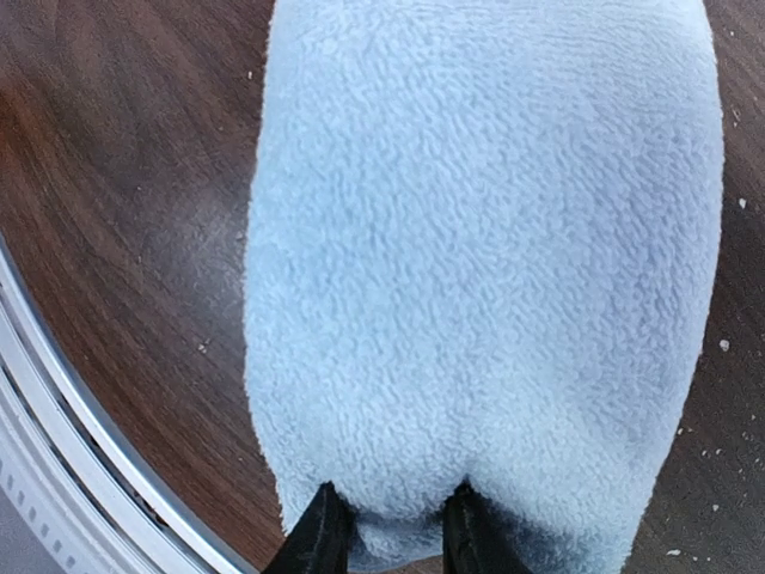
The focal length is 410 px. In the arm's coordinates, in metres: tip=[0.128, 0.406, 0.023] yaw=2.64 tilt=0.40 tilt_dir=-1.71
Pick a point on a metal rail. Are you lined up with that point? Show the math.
Metal rail: pixel (72, 455)
Spot straight below the gripper: (395, 501)
Gap right in the picture ~ -0.143 m
Gap up in the picture ~ -0.017 m, ignoring height (the point only appears above the landing spot because of the viewpoint)
Picture right, in the arm's axes = (cos(yaw), sin(yaw)) = (cos(2.64), sin(2.64)) = (-0.877, 0.481)
Picture up, in the arm's axes = (-sin(yaw), cos(yaw)) = (-0.481, -0.877)
Move = gap right * picture right + gap up * picture up = -0.143 * (-0.877, 0.481) + (-0.017) * (-0.481, -0.877) = (0.134, -0.054) m
Goal = tip + move = (0.128, 0.406) + (0.134, -0.054) = (0.262, 0.352) m
Length of the move = sqrt(0.134**2 + (-0.054)**2) = 0.144 m
Lined up (within 0.02 m)? 0.144 >= 0.02, so no
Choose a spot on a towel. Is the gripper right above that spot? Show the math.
Towel: pixel (478, 239)
Spot straight below the gripper: (395, 501)
Gap right in the picture ~ 0.018 m
Gap up in the picture ~ 0.062 m
Picture right, in the arm's axes = (cos(yaw), sin(yaw)) = (cos(2.64), sin(2.64)) = (-0.877, 0.481)
Picture up, in the arm's axes = (-sin(yaw), cos(yaw)) = (-0.481, -0.877)
Move = gap right * picture right + gap up * picture up = 0.018 * (-0.877, 0.481) + 0.062 * (-0.481, -0.877) = (-0.046, -0.046) m
Goal = tip + move = (0.128, 0.406) + (-0.046, -0.046) = (0.082, 0.360) m
Length of the move = sqrt((-0.046)**2 + (-0.046)**2) = 0.065 m
Lined up (within 0.02 m)? 0.065 >= 0.02, so no
